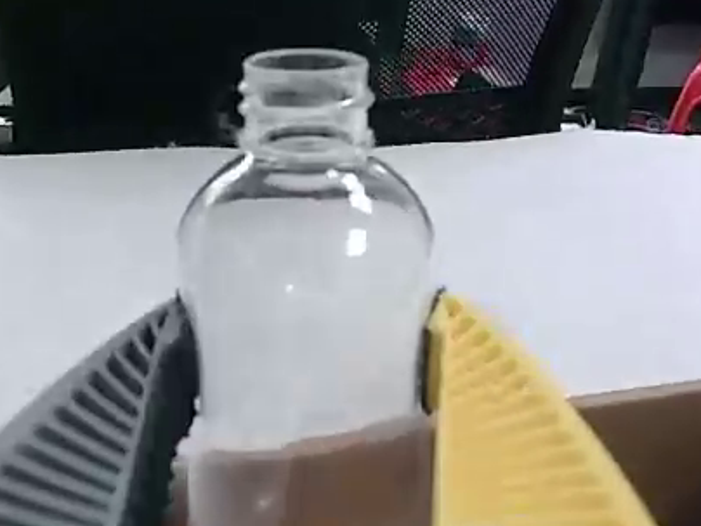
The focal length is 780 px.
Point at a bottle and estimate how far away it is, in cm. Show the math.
Location: (304, 242)
Endpoints: (190, 314), (429, 304)
Size in the image = √((429 − 190)² + (314 − 304)²) = 239 px
Actual size ≈ 3.6 cm
Depth = focal length × actual size ÷ size in the image = 780 × 3.6 ÷ 239 = 11.7 cm
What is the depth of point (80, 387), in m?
0.099
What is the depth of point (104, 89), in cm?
56.2
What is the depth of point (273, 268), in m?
0.111
